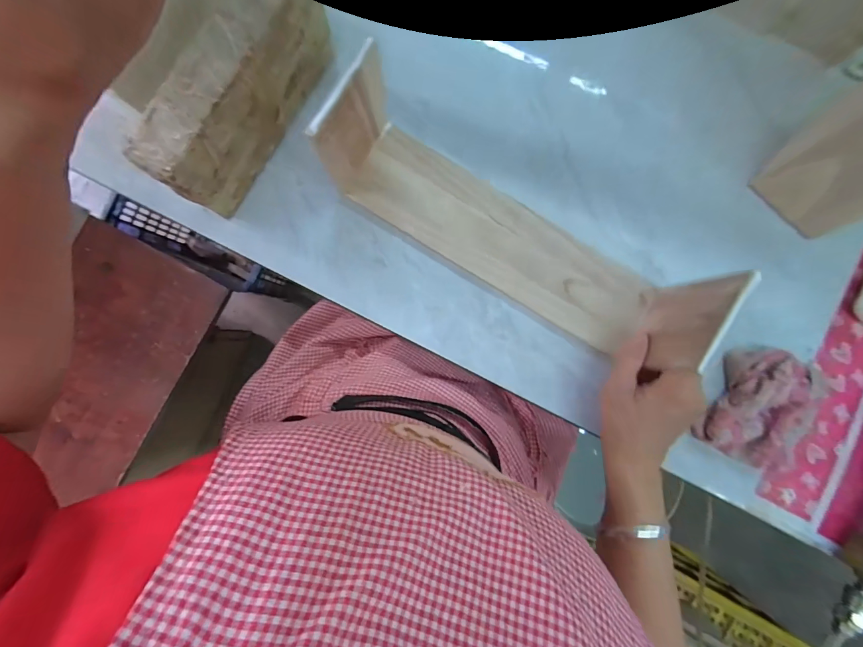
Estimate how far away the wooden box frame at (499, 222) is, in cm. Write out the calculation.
Edge pixels: (325, 99), (721, 338)
Physical size ≈ 40.8 cm
Size in pixels = √((721 - 325)² + (338 - 99)²) = 463 px
Focal length ≈ 380 px
Depth = focal length × physical size / size in pixels = 380 × 40.8 / 463 = 33.5 cm
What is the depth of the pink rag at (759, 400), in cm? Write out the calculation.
Edge pixels: (786, 351), (733, 459)
Physical size ≈ 12.0 cm
Size in pixels = √((786 - 733)² + (459 - 351)²) = 120 px
Depth = focal length × physical size / size in pixels = 380 × 12.0 / 120 = 38.0 cm
